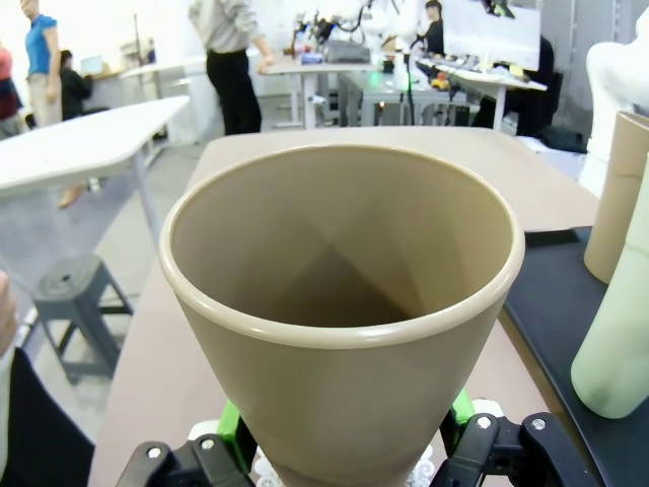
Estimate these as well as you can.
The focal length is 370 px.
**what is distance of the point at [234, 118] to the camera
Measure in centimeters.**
215.7 cm, roughly.

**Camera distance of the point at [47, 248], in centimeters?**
Depth: 195.8 cm.

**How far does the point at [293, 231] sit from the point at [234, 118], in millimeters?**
Around 2262 mm, point to point.

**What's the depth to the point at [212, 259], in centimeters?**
Around 9.9 cm.

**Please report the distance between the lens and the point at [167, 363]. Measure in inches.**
Looks like 9.3 in.

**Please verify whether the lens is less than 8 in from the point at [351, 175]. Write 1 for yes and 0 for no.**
1

